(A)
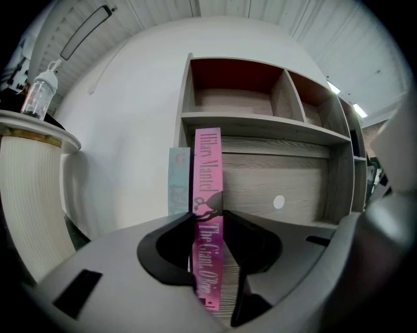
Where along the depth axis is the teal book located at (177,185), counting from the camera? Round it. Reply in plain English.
0.14 m, roughly.
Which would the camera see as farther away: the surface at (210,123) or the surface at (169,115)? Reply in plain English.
The surface at (169,115) sits farther back.
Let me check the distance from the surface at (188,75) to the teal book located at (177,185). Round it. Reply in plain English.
Roughly 0.28 m in a straight line.
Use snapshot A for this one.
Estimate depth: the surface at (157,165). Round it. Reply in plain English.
It's 0.33 m away.
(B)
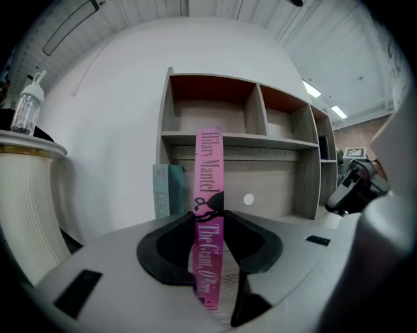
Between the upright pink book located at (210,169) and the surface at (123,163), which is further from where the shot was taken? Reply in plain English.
The surface at (123,163) is farther.
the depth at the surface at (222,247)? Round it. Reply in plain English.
Roughly 0.09 m from the viewpoint.
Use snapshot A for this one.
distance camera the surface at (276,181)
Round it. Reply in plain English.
Somewhere near 0.29 m.
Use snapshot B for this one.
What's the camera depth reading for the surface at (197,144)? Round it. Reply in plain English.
0.11 m, roughly.
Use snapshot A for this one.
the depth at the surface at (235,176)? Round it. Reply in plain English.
The surface at (235,176) sits about 0.30 m away.
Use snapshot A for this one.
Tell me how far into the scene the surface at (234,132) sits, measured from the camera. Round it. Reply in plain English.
The surface at (234,132) sits about 0.27 m away.
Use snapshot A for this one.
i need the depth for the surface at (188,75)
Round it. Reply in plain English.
About 0.21 m from the camera.
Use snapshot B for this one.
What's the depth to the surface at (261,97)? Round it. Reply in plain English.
Its depth is about 0.26 m.
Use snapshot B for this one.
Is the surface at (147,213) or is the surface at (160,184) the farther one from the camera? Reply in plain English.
Probably the surface at (147,213).
